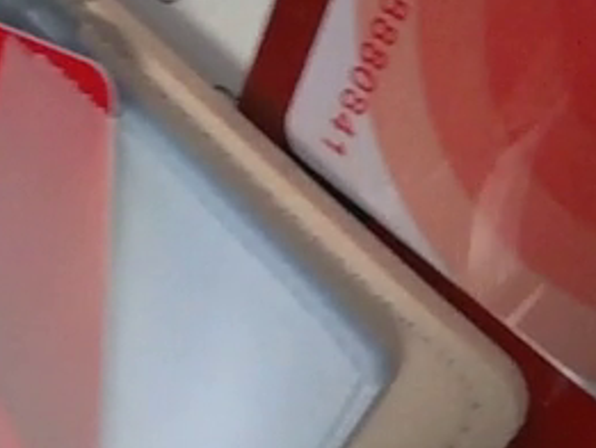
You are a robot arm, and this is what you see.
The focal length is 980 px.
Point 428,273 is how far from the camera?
8.6 cm
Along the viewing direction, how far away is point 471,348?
8.3 cm
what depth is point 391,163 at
8.6 cm
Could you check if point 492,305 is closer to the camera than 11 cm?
yes
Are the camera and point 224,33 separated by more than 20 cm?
no
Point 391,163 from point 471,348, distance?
1.7 cm
